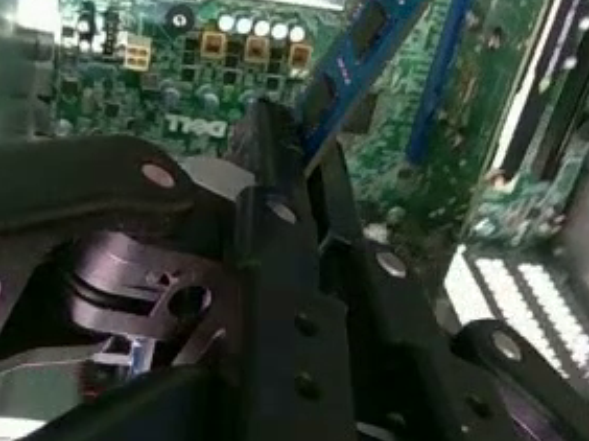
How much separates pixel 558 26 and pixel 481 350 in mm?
191

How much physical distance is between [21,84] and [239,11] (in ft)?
0.302

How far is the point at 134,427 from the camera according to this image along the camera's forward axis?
0.079m

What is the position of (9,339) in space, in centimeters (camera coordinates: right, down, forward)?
(-3.6, 1.5, 10.3)

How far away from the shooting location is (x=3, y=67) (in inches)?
10.49

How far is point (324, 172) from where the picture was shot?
0.503 ft

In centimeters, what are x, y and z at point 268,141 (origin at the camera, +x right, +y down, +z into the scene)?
(-0.5, -1.4, 15.1)

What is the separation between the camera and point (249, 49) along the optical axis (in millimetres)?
338

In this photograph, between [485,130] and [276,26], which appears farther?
[276,26]

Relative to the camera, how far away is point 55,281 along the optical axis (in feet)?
0.362

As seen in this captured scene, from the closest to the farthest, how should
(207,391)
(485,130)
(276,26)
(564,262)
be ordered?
(207,391) < (485,130) < (276,26) < (564,262)

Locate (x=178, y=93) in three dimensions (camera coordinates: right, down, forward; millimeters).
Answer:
(-49, -53, 345)

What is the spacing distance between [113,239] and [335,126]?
0.057 m

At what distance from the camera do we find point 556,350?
34.7 cm

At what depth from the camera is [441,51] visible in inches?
13.68

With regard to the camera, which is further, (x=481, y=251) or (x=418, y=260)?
(x=481, y=251)

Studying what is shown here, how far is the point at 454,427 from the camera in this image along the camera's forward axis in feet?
0.304

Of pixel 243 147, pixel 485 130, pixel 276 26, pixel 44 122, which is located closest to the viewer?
pixel 243 147

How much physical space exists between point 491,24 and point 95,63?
15.8 centimetres

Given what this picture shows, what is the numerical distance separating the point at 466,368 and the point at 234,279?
3.1 cm

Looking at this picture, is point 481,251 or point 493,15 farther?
point 481,251

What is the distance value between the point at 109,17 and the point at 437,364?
0.262 metres

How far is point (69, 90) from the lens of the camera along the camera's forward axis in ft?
1.129
